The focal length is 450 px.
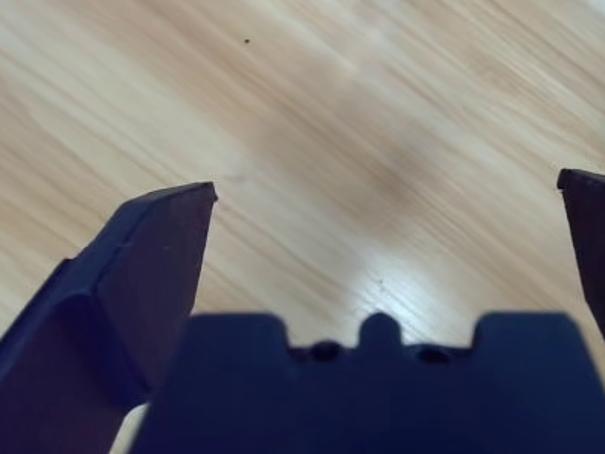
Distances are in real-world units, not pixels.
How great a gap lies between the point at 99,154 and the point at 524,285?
29.1cm

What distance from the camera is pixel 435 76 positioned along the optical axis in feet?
0.97

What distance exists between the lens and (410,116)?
0.30 metres

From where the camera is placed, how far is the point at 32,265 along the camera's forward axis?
314 mm

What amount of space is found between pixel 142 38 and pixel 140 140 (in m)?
0.07

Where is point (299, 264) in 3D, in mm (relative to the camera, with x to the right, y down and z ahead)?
(-2, 24, 300)

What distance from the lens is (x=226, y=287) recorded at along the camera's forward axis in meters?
0.30

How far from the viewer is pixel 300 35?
11.95 inches

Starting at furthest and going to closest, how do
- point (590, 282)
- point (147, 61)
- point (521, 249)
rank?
point (147, 61) > point (521, 249) > point (590, 282)

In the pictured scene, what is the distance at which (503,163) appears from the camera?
11.40 inches

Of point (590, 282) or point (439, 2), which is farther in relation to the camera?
point (439, 2)

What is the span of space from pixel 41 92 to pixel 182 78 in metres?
0.09

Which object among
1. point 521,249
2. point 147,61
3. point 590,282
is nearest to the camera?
point 590,282

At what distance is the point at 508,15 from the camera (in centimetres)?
29.1

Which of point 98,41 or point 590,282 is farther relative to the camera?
point 98,41

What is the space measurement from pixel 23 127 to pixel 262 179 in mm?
154

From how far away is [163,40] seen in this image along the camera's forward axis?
311 mm

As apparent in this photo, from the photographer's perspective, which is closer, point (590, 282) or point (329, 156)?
point (590, 282)

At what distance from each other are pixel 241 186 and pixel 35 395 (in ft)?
0.78

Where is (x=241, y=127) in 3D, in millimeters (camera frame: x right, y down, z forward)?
(-39, -66, 305)

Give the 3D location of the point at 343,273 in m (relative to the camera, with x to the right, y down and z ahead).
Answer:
(0.027, 0.030, 0.297)

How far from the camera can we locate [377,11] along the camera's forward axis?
11.79 inches

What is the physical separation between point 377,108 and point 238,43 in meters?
0.10
